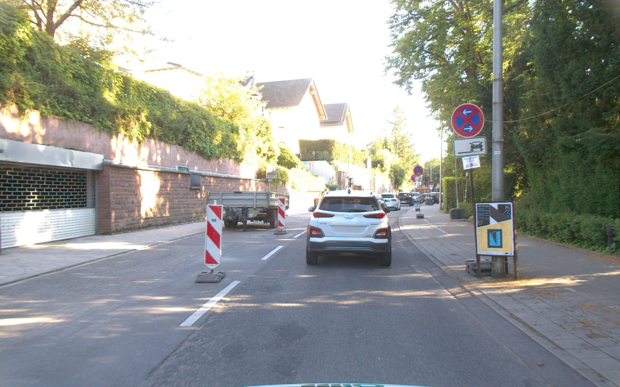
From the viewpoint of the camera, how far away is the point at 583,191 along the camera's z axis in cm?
1308

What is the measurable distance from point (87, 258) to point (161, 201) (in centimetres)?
1035

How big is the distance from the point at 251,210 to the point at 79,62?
7865 mm

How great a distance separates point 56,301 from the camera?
7.30 m

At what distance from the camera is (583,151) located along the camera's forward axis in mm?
13308

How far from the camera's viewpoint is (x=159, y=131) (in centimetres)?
2316

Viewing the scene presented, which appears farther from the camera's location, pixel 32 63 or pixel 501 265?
pixel 32 63

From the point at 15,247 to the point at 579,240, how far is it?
14.3m

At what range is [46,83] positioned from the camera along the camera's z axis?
15647 millimetres

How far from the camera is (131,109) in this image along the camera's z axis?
66.4 feet

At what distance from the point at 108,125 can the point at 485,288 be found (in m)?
15.1

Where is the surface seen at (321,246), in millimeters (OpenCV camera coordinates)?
(120, 1052, 10291)

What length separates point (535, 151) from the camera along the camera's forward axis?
1571cm

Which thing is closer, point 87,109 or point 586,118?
point 586,118

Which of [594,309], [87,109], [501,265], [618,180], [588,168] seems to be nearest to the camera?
[594,309]

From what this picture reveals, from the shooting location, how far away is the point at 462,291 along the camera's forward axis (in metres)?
8.07

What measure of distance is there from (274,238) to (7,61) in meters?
9.07

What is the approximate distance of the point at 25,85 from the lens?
46.6 ft

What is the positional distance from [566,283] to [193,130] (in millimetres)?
21960

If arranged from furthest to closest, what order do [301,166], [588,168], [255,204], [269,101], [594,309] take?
[269,101]
[301,166]
[255,204]
[588,168]
[594,309]

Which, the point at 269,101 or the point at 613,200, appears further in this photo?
the point at 269,101

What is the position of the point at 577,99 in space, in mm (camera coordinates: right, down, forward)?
(5798, -1919, 11497)

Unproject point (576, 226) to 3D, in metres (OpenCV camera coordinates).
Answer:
(6.35, 0.84, 12.66)
